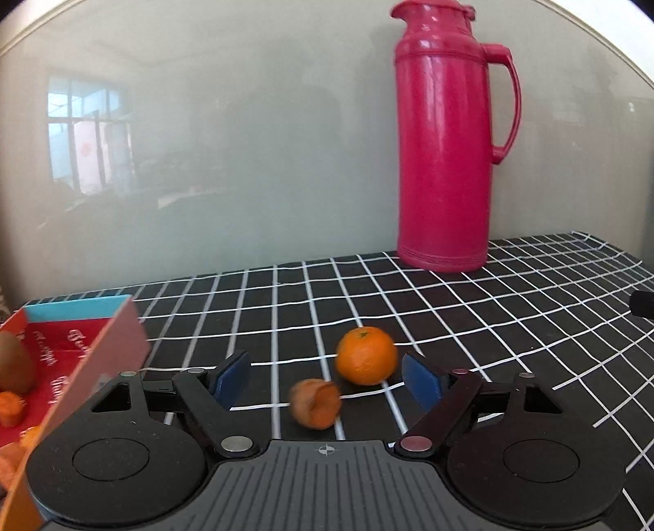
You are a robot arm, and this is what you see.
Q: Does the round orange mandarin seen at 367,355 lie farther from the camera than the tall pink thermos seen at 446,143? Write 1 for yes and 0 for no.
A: 0
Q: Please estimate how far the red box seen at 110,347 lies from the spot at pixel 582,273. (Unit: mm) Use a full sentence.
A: The red box seen at 110,347 and the spot at pixel 582,273 sit about 562mm from each other.
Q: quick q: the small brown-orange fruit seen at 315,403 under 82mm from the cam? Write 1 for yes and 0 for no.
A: 0
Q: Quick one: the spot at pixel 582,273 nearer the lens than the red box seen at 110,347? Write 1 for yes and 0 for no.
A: 0
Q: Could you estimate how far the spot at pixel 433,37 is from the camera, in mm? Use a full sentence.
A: The distance between the camera and the spot at pixel 433,37 comes out to 257mm.
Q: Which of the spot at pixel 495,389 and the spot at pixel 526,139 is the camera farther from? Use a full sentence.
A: Depth comparison of the spot at pixel 495,389 and the spot at pixel 526,139: the farther is the spot at pixel 526,139.
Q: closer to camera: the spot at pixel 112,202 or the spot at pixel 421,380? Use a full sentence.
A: Out of the spot at pixel 112,202 and the spot at pixel 421,380, closest to the camera is the spot at pixel 421,380.
